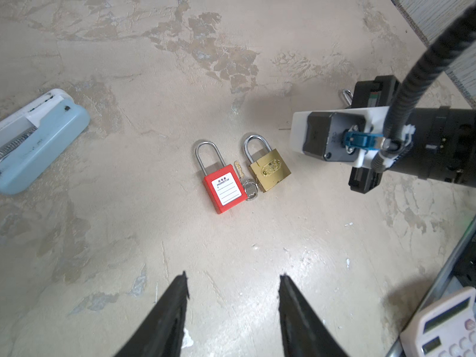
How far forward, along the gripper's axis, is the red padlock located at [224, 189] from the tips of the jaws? Still 14 cm.
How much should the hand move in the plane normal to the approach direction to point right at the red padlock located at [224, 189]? It's 1 cm to the left and 4 cm down in the gripper's frame.
